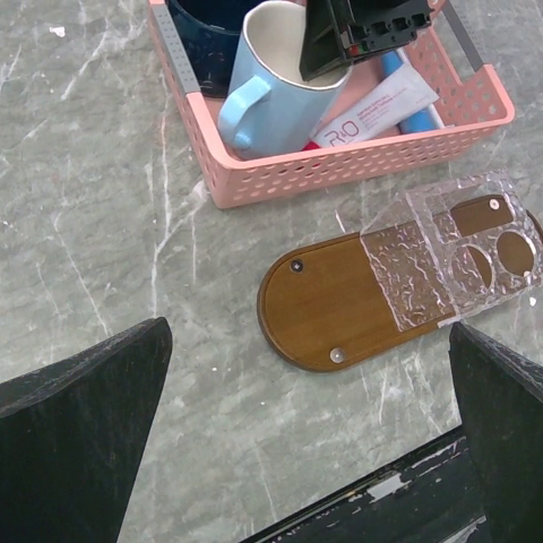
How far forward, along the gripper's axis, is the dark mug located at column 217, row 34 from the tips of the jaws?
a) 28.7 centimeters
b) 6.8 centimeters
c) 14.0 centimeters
a) 28.7 centimeters
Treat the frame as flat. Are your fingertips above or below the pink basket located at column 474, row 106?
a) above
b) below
b) below
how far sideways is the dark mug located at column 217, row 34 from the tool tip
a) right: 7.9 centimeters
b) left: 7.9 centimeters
b) left: 7.9 centimeters
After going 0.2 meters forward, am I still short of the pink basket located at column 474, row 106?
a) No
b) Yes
b) Yes
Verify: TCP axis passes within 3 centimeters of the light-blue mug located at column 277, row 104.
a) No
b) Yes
a) No
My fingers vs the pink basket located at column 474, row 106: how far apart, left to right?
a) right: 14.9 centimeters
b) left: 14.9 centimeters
a) right: 14.9 centimeters
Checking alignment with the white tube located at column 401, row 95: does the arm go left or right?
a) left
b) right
b) right
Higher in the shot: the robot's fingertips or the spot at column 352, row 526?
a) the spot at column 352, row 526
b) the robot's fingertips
b) the robot's fingertips
